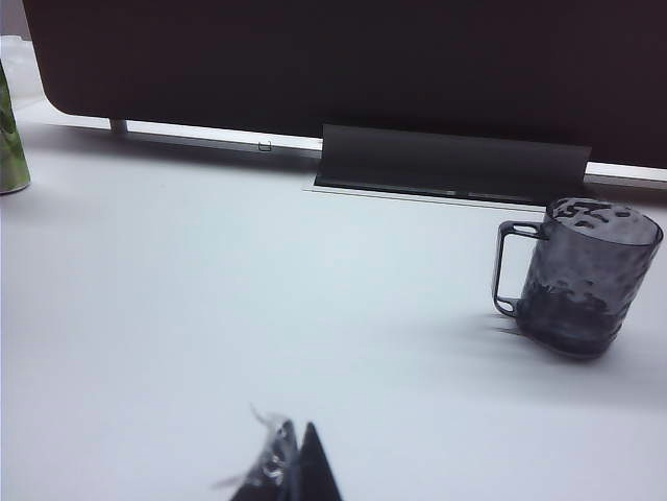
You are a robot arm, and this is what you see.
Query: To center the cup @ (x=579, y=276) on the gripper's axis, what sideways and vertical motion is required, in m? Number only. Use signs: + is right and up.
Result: [0.171, -0.094]
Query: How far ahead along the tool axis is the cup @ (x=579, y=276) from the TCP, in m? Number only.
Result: 0.216
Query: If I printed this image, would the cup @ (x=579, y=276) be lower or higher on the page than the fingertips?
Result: higher
